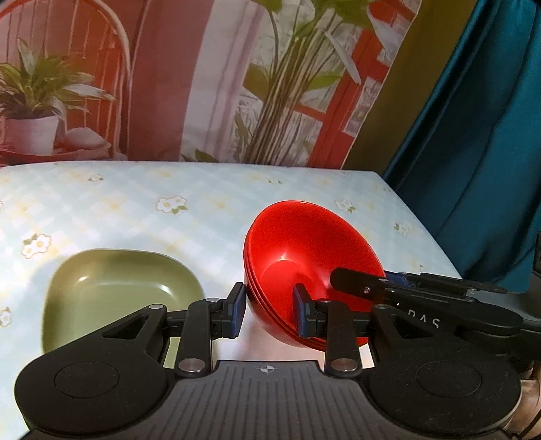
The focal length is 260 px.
Distance from the bench @ 203,208 to the spot at 152,104 (centimeters)? 23.3 cm
Which of these is closer to the viewer: the bench @ 203,208 or the spot at 476,252? The bench @ 203,208
If I'm looking through this camera, how far away is the spot at 241,53 (centimeters)? 38.5 cm
Compare the depth of the spot at 154,234 and the spot at 305,220; which is closer to the camera? The spot at 305,220
Estimate how far from the lens the spot at 331,326 is. (in centimeters) 8.2 cm
So how far away from us is the spot at 438,52 in this picture (centimeters)? 49.0 cm
